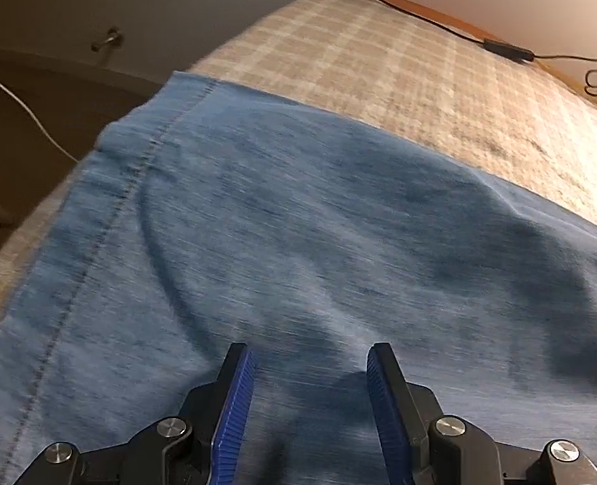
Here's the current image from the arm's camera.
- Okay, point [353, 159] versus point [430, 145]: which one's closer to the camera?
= point [353, 159]
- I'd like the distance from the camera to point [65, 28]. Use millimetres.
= 763
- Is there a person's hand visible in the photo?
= No, there is no hand in view.
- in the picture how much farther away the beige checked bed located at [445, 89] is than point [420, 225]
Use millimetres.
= 124
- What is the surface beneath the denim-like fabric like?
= It is a flat surface covered in a beige checked fabric.
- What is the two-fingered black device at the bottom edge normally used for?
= Gripping and picking up objects
